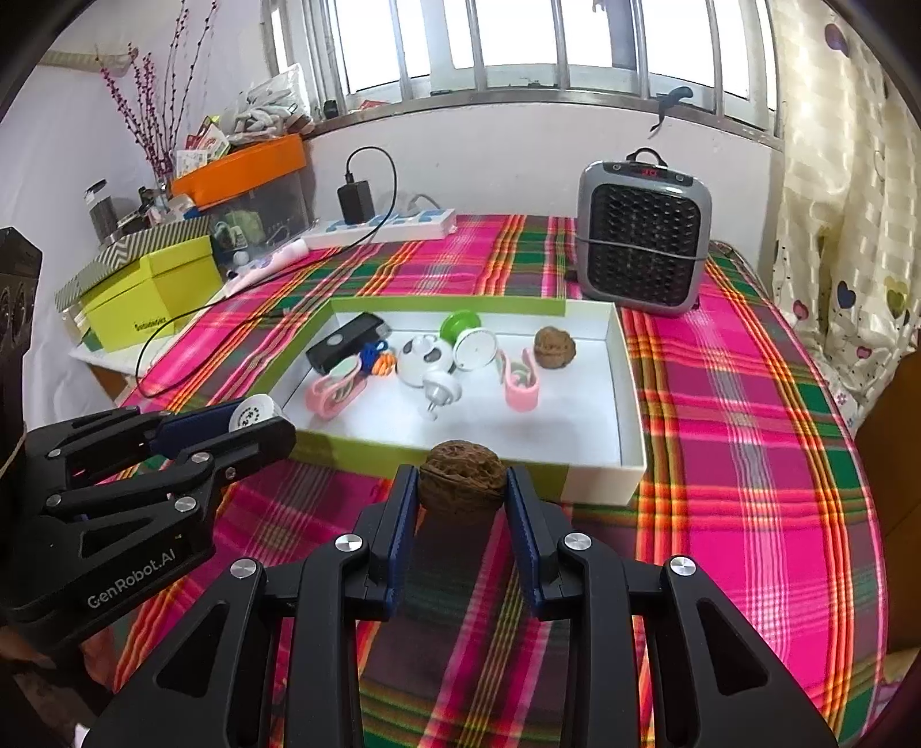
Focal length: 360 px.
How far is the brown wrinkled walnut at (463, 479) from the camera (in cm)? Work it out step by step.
True size ≈ 2.8 cm
Edge pixels: (419, 474), (506, 484)
Size in the image = sqrt((506 - 419)^2 + (484 - 474)^2) = 88 px
Depth = focal length * true size / size in the image = 360 * 2.8 / 88 = 11.5 cm
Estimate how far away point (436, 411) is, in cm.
23.1
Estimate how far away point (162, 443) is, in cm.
11.3
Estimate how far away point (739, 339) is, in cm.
25.2
